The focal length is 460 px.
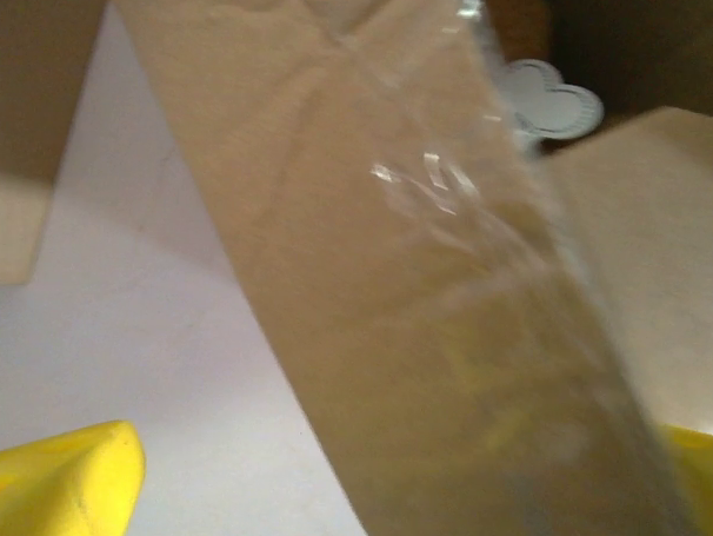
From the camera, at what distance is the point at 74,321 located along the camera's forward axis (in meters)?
0.33

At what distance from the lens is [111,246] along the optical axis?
32.1 cm

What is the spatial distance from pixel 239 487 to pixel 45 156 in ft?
0.84

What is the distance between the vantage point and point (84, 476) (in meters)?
0.08

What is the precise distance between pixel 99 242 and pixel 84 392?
107mm

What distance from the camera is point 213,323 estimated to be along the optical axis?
0.30m

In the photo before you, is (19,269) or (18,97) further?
(19,269)

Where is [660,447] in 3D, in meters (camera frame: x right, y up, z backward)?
(0.052, -0.031, -0.077)

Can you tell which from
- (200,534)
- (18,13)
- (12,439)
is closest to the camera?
(18,13)

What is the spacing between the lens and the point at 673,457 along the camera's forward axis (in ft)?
0.24

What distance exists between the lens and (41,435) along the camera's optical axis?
33.3cm

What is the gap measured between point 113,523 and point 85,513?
10mm

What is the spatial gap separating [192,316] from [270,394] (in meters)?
0.07

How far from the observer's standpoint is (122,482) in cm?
8.9

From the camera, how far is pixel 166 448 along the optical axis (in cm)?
31.1

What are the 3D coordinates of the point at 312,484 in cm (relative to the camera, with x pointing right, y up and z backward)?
(-2.8, -13.6, -28.8)

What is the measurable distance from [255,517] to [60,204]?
255 millimetres

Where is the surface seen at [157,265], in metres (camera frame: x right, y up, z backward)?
(-0.134, 0.002, -0.313)

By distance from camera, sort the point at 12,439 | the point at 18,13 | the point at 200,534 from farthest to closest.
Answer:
1. the point at 12,439
2. the point at 200,534
3. the point at 18,13

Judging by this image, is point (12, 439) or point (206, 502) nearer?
point (206, 502)

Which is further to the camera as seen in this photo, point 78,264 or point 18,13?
point 78,264

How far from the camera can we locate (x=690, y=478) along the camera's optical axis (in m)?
0.07

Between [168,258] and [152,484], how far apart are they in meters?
0.15
